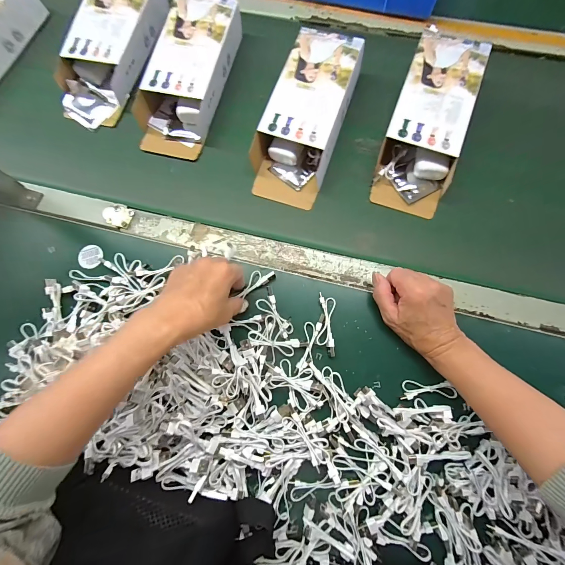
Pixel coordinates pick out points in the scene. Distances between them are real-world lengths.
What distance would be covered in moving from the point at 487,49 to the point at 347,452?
570 mm

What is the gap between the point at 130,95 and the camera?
1.549ft

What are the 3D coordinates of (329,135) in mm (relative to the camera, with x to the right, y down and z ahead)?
(64, -199, 396)

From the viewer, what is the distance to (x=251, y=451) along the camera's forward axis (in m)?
0.318

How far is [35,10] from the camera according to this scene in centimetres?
51.5

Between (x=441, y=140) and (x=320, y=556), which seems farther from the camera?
(x=441, y=140)

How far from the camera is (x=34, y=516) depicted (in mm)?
215

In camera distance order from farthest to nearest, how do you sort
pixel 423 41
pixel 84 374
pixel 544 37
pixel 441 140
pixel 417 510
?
pixel 544 37
pixel 423 41
pixel 441 140
pixel 417 510
pixel 84 374

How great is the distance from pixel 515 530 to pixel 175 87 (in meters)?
0.687

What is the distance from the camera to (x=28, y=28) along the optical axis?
515 mm

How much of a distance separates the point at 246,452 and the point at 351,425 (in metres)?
0.125

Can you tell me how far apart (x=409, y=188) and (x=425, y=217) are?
49 mm

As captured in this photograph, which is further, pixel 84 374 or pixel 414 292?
pixel 414 292

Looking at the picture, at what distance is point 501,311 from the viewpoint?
0.368 m

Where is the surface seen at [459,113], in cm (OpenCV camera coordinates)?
(23.6, -22.4, 38.5)

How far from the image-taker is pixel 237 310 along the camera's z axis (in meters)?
0.347

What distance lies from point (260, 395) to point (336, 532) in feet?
0.571

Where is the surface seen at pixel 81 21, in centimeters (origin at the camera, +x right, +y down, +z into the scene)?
(-30.8, -40.0, 46.0)

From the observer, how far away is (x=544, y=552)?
27.5cm

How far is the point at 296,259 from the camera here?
40.4 centimetres

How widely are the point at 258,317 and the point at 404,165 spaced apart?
0.325m

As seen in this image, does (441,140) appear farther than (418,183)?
No

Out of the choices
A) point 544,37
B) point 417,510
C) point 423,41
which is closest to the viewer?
point 417,510
